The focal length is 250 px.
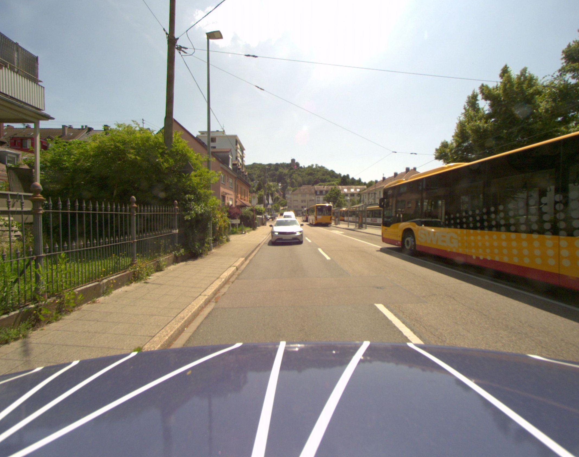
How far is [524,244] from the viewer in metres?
4.83

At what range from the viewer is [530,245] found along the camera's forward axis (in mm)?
4690

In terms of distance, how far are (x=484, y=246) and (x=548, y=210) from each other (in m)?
1.58

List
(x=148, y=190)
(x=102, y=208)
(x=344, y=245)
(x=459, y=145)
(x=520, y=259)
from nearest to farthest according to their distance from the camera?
1. (x=520, y=259)
2. (x=148, y=190)
3. (x=102, y=208)
4. (x=344, y=245)
5. (x=459, y=145)

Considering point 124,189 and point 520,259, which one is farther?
point 124,189

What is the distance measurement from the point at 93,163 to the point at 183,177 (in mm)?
2722

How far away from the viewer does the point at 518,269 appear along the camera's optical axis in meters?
4.94

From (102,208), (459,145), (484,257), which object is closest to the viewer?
(484,257)

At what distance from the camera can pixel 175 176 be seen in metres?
8.42

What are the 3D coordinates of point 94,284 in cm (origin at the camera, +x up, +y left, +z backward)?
(-98, 343, -428)

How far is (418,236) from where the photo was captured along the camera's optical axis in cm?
847

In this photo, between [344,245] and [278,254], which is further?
[344,245]

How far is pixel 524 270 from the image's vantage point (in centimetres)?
481

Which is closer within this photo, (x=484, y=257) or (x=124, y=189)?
(x=484, y=257)

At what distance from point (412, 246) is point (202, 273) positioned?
721 cm

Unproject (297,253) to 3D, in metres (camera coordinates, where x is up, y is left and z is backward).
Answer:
(-1.11, -0.32, -11.12)

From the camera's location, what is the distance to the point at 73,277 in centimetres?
509

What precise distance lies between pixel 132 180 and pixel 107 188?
146 centimetres

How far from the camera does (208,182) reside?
906cm

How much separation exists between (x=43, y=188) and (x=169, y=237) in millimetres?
6016

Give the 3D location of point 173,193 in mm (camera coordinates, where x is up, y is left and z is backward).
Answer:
(1105, 3672, -7660)

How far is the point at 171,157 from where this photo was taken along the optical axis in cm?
776

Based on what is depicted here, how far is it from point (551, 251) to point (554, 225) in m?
0.45
